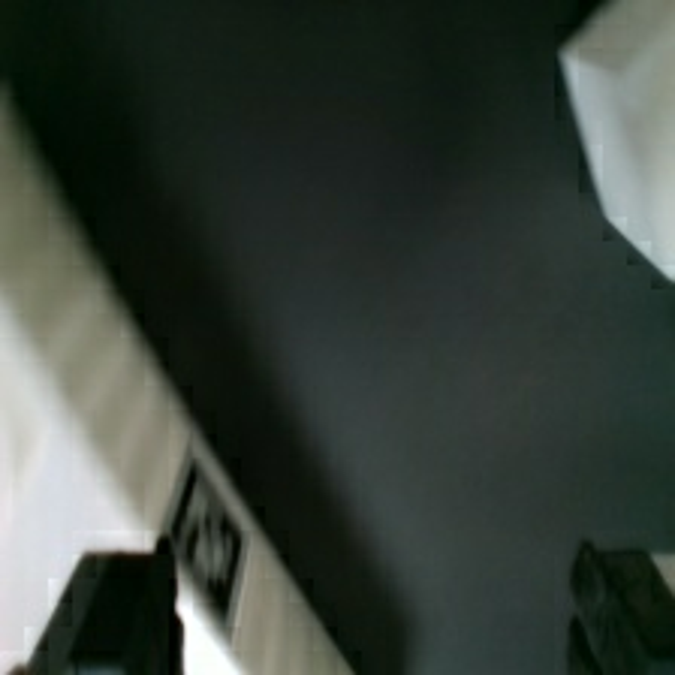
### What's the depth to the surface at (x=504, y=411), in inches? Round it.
The depth is 6 in.

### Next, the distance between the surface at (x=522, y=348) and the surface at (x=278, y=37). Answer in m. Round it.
It comes to 0.08 m.

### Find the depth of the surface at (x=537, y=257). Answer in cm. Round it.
13 cm, roughly.

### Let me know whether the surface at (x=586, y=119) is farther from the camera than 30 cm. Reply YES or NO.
NO.

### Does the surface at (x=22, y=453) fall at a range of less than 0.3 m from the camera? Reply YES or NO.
YES.

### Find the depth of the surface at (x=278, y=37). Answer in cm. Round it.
Somewhere near 12 cm.

